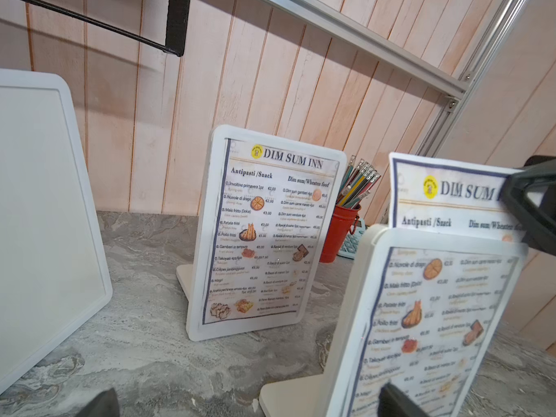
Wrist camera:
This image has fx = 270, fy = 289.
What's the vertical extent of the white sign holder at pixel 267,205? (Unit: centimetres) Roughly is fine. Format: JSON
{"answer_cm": 21}

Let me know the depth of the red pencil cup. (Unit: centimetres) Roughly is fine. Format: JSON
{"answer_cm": 49}

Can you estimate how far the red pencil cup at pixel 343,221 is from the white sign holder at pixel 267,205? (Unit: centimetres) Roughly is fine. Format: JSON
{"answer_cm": 26}

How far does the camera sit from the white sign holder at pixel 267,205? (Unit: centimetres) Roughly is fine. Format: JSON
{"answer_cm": 28}

